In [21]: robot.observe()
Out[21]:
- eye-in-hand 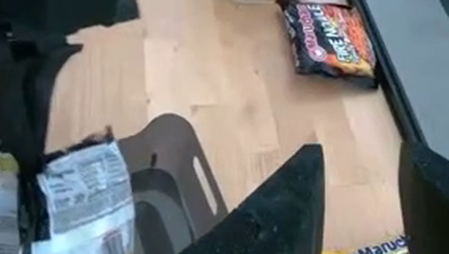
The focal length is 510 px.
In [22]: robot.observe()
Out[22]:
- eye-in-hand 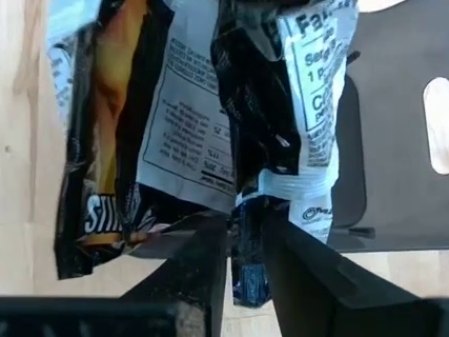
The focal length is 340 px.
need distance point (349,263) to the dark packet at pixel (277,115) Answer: Straight line: 3.6 centimeters.
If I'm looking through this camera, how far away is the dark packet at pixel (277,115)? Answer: Depth: 8.1 centimeters.
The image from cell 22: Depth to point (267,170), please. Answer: The depth is 9.4 centimeters.
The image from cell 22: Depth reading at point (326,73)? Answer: Its depth is about 7.4 centimeters.
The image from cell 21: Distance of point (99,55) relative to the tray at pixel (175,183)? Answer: About 18.1 centimeters, straight-line.
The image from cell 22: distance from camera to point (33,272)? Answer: Its depth is about 17.9 centimeters.
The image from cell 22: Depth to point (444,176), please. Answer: About 27.4 centimeters from the camera.
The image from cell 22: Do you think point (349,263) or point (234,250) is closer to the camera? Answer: Point (349,263) is closest.
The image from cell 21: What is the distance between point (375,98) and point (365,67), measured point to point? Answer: Somewhere around 4.5 centimeters.
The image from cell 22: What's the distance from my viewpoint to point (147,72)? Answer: Somewhere near 9.7 centimeters.
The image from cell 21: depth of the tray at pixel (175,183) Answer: Roughly 52.2 centimeters from the viewpoint.
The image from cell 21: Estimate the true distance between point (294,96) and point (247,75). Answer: Close to 6.4 centimeters.
